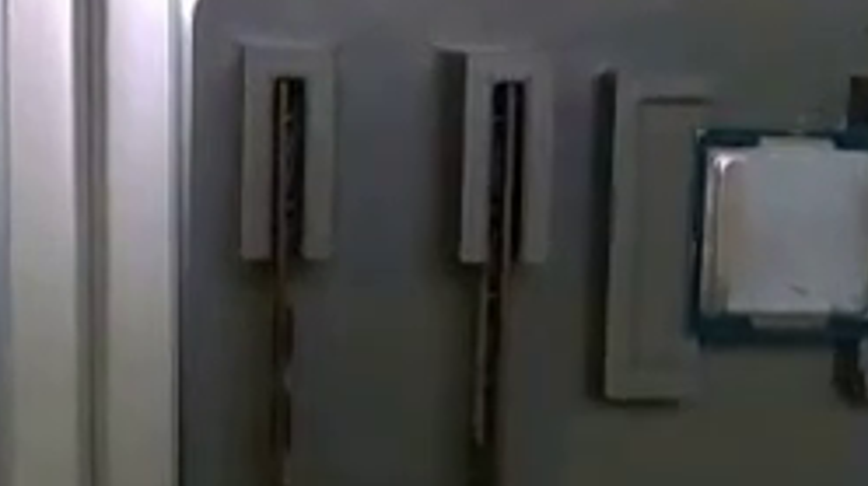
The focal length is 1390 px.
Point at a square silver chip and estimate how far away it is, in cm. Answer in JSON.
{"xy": [792, 201], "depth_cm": 23.9}
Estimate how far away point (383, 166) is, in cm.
24.5
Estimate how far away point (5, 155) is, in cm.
25.3
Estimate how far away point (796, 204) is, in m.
0.24
